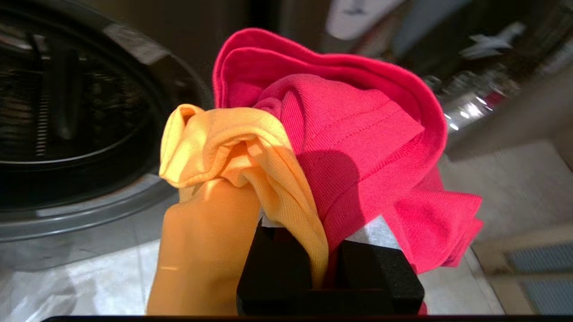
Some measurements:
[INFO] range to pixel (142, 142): 0.607 m
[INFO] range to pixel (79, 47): 0.313 m
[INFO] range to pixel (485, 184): 1.102 m
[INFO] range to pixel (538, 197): 1.099 m
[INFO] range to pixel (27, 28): 0.279 m
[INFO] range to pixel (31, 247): 0.620 m
